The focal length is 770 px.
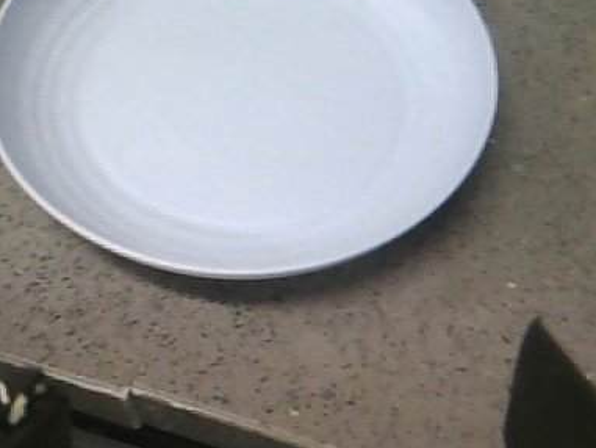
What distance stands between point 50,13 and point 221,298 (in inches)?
6.59

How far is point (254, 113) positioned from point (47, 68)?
10.0cm

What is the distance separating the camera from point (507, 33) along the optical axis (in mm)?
400

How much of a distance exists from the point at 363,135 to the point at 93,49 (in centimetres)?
13.9

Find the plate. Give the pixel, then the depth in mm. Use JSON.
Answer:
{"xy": [244, 85], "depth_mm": 369}

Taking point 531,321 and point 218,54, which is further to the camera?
point 218,54

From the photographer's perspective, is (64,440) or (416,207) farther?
(416,207)

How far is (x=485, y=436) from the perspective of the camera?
28.8cm

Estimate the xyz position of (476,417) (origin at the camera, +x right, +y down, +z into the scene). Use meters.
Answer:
(0.066, 0.072, 0.292)

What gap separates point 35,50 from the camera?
357 millimetres

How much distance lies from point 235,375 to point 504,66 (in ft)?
0.68

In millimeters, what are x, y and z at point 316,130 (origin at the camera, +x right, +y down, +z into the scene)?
(9, -43, 355)

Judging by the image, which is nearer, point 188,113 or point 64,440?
point 64,440

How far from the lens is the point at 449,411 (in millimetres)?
293

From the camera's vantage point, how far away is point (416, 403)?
29.4cm

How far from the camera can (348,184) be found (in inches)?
13.35

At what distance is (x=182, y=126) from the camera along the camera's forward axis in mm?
354

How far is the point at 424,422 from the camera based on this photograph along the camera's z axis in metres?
0.29
